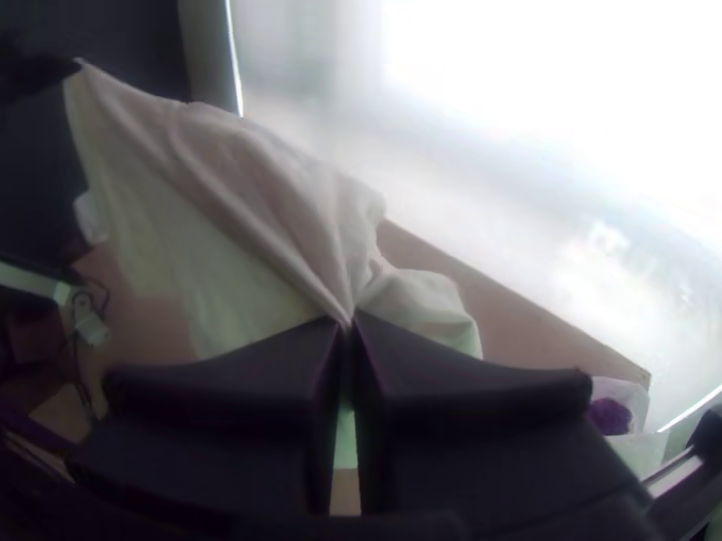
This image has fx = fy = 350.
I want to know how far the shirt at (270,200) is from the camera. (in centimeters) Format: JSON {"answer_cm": 12.3}
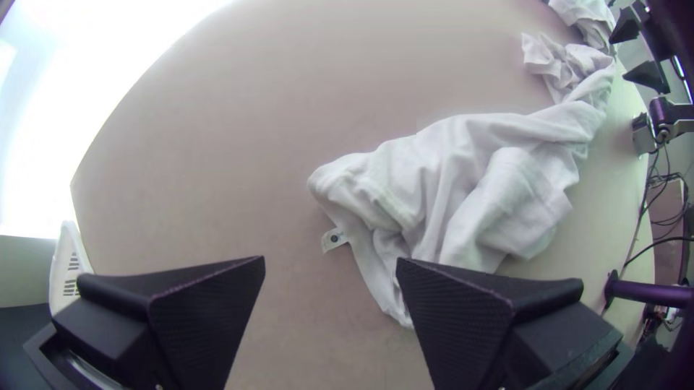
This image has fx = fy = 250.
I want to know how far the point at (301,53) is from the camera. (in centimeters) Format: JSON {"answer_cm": 24.9}
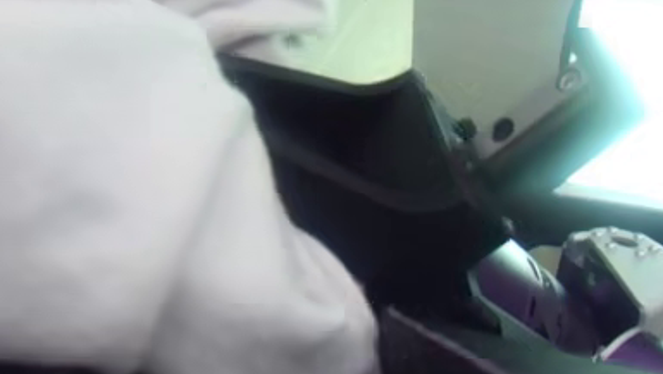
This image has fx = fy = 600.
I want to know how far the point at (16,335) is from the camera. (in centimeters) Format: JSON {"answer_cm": 6.2}
